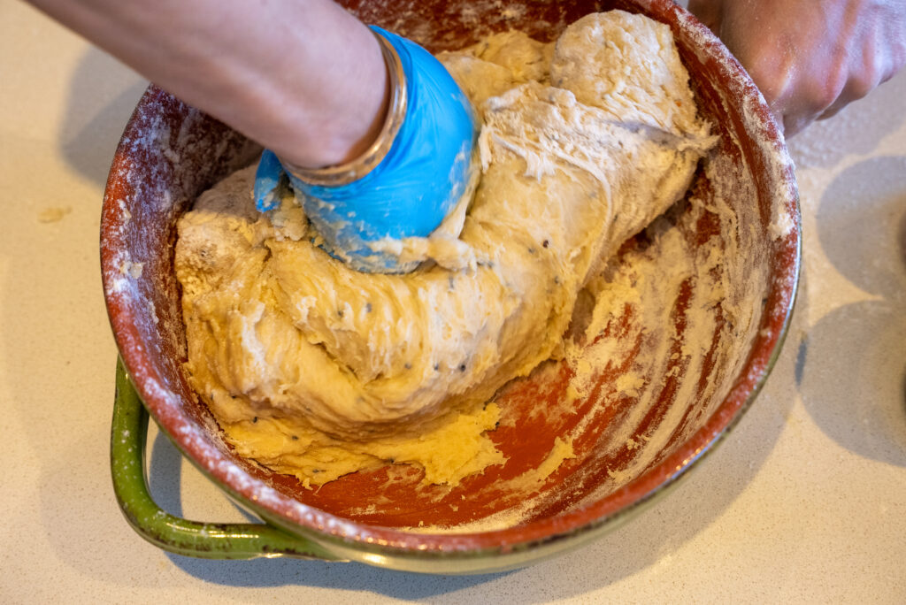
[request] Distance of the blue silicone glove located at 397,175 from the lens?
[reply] I'd estimate 0.407 m.
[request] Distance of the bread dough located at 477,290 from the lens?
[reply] I'd estimate 0.451 m.
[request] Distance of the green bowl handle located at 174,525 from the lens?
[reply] I'd estimate 0.402 m.
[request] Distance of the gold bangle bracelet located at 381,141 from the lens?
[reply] I'd estimate 0.389 m.
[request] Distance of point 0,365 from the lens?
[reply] I'd estimate 0.528 m.
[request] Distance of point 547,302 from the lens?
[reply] I'd estimate 0.476 m.
